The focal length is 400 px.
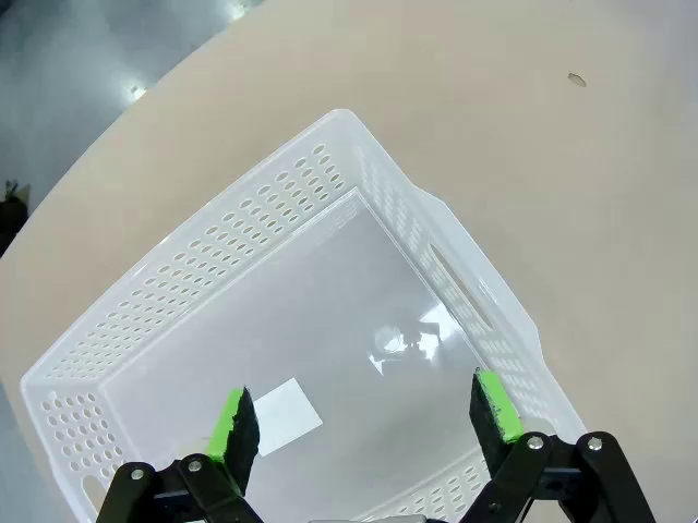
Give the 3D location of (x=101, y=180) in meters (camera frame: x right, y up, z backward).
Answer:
(-0.215, 0.076, -0.294)

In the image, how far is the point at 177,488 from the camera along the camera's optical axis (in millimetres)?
84

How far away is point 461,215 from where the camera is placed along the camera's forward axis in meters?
0.244

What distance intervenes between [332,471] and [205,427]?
94mm

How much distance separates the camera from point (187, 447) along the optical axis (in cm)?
24.9

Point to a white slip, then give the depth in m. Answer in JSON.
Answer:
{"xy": [286, 414], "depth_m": 0.244}

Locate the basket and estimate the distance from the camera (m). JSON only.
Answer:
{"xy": [217, 252], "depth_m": 0.228}

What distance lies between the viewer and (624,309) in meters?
0.218

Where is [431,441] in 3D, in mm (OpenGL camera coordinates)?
(52, -110, -229)

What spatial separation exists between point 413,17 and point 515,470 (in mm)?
313

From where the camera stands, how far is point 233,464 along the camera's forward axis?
0.333ft

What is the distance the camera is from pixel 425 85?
260 mm

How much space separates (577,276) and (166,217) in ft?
0.963

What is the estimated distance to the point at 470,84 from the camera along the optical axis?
0.837ft

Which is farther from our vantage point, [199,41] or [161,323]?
[199,41]

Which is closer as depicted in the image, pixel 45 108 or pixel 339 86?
pixel 339 86

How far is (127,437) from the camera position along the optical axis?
0.259 meters

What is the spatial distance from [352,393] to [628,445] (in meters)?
0.198

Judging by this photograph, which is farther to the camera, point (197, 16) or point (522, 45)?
point (197, 16)
